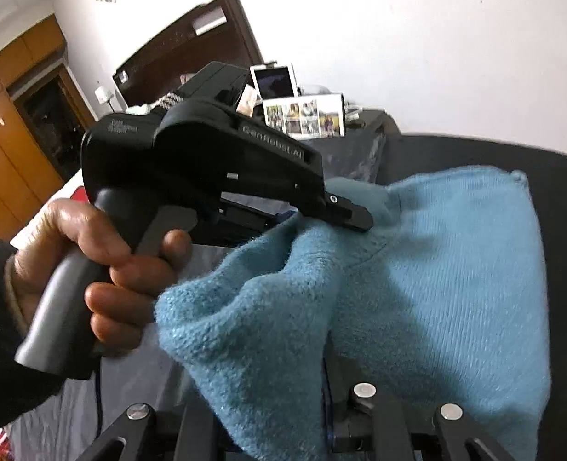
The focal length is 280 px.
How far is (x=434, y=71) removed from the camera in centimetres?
69.9

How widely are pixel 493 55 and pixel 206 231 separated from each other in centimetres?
89.6

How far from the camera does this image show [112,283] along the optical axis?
11.0cm

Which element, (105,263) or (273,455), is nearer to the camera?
(273,455)

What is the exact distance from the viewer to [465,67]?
62.6 cm

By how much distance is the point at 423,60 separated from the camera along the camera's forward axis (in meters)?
0.697

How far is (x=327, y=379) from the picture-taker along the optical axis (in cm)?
7.9

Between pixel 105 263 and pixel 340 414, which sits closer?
pixel 340 414

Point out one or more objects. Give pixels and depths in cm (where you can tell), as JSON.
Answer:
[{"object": "light blue knit sweater", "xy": [438, 289]}, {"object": "dark headboard", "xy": [180, 49], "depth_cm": 120.6}]

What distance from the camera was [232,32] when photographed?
0.984 m

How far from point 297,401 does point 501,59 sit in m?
0.938

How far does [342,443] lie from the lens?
58mm

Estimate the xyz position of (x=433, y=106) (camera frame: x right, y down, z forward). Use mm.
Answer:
(479, -416, 785)

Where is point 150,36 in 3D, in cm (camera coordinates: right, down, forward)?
(-77.0, -114.8, 125.5)

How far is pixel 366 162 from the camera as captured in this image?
1.253 feet

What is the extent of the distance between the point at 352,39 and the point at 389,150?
0.663 meters

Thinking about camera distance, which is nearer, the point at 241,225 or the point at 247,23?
the point at 241,225
